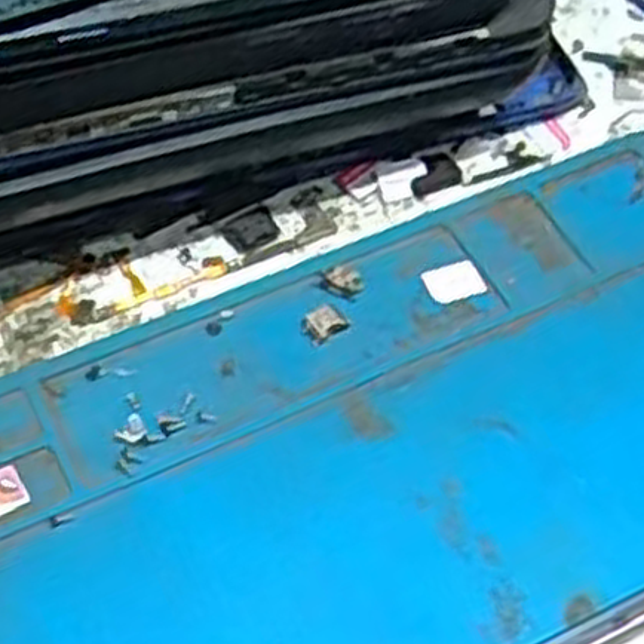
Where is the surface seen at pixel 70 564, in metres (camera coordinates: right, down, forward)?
(-0.047, 0.045, 0.203)

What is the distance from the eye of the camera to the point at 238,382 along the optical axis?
231 millimetres

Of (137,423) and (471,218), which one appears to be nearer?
(137,423)

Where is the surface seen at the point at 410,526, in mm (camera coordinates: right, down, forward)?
(17, 40, 218)

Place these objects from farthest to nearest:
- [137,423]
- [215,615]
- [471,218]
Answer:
[471,218], [137,423], [215,615]

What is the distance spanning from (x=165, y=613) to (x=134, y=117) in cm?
9.5

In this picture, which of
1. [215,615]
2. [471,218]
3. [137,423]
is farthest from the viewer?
[471,218]

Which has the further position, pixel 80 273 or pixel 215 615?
pixel 80 273

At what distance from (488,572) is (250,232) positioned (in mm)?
91

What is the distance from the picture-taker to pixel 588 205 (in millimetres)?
269

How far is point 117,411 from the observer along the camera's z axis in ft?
0.733

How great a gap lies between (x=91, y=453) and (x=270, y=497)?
0.037 m

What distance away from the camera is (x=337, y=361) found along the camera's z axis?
0.237 metres

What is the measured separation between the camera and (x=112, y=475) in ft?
0.706

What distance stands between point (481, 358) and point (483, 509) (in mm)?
35

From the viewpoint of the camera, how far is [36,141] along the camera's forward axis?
0.208m

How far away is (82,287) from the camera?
242 millimetres

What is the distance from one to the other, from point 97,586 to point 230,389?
0.166 feet

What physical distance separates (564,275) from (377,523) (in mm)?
77

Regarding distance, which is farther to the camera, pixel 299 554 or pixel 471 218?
pixel 471 218

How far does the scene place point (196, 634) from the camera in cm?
19.9

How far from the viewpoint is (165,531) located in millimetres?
209

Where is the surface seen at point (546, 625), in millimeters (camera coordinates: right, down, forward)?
(41, 56, 210)
